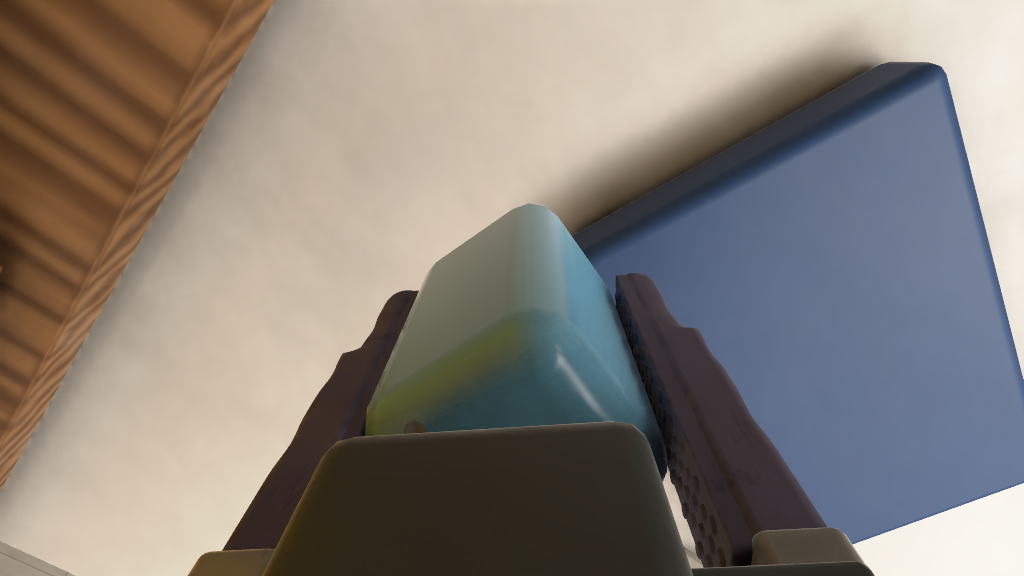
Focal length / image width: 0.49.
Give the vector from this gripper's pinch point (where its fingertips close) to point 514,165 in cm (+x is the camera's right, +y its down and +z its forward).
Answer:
(-0.1, -8.4, 16.5)

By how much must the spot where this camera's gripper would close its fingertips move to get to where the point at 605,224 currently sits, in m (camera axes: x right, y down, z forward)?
(0.056, -0.046, 0.158)

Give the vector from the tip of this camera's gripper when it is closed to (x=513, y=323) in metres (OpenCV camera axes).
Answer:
(-0.002, 0.001, -0.077)

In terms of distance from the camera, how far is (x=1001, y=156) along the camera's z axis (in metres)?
0.327

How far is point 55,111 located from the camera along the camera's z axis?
25.2cm

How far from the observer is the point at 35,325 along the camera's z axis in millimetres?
301

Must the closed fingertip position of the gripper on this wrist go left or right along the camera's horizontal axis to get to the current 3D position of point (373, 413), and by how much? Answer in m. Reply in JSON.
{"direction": "left", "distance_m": 0.029}

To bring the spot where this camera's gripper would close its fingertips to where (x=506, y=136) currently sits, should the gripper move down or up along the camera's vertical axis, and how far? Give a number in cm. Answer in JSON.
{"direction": "up", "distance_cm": 10.1}

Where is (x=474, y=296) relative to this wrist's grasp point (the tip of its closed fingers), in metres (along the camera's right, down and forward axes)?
(-0.011, -0.004, -0.055)

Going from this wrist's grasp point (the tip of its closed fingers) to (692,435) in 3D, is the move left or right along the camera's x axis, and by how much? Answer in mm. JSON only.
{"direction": "right", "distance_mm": 30}

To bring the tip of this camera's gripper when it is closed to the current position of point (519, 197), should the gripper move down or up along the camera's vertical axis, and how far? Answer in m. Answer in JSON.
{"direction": "up", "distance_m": 0.065}

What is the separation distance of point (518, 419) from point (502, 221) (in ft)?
0.247

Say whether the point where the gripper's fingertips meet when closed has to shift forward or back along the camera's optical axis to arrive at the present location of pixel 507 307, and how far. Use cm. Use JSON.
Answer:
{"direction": "back", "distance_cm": 7.2}

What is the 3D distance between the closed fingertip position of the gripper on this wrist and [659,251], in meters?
0.161

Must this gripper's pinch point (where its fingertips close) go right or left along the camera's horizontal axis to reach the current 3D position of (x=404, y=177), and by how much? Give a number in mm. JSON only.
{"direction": "left", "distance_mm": 73}

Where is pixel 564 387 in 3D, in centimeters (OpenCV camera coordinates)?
(0.9, 1.7, 9.0)

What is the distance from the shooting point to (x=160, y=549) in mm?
482

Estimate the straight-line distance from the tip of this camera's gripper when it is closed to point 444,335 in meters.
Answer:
0.065

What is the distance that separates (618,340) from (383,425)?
2.30 inches

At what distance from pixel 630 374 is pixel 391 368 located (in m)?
0.051
